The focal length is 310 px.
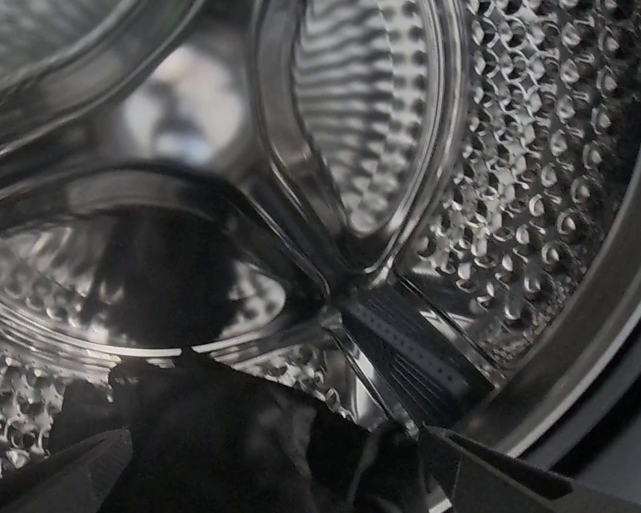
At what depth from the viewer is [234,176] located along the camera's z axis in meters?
0.217

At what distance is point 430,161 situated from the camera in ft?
1.039

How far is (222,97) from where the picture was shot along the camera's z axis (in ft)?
0.591

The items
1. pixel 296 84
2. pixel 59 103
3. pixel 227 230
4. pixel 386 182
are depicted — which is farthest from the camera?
pixel 386 182

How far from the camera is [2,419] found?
122 millimetres

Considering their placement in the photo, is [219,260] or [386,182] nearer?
[219,260]

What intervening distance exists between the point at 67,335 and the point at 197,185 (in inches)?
6.94

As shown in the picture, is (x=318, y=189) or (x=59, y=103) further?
(x=318, y=189)

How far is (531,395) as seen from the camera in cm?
12.7

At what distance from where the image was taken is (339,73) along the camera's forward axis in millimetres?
223

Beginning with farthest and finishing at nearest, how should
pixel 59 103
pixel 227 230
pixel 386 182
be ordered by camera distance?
pixel 386 182
pixel 227 230
pixel 59 103

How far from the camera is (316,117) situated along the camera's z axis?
8.78 inches

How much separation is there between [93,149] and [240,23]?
0.405 feet

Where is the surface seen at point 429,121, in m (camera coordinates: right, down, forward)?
(0.115, -0.139, 0.301)

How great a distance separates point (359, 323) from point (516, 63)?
10.67 inches

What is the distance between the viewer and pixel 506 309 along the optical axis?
243 mm

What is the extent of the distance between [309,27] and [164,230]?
185mm

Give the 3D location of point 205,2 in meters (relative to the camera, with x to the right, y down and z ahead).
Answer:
(-0.061, -0.152, 0.142)

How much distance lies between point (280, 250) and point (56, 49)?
226 millimetres

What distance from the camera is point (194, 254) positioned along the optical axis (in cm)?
24.2

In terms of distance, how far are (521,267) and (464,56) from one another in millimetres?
198

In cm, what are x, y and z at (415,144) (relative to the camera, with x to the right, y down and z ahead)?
(10.0, -11.6, 30.9)
